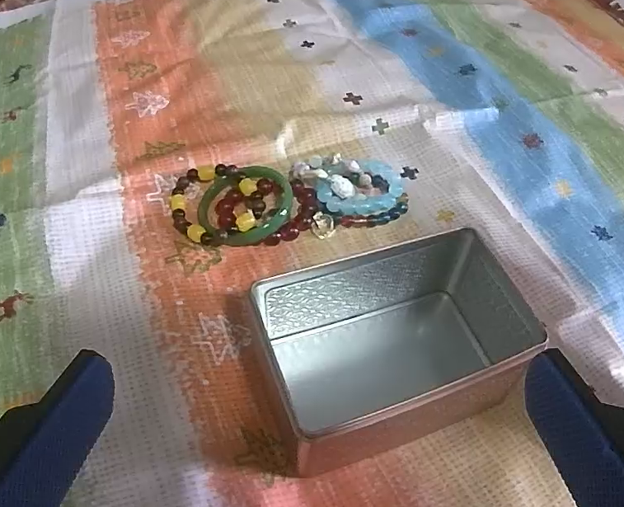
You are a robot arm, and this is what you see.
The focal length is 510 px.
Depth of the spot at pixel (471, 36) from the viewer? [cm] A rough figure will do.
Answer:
The spot at pixel (471, 36) sits about 58cm away.
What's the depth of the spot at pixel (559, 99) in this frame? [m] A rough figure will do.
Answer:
Depth: 0.51m.
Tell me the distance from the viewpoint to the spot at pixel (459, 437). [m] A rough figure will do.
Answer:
That's 0.28m.
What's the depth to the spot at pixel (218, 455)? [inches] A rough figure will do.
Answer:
Around 10in.
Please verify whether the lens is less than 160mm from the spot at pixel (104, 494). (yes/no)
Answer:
no
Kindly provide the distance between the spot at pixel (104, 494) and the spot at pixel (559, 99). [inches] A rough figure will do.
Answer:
Best guess: 22in.
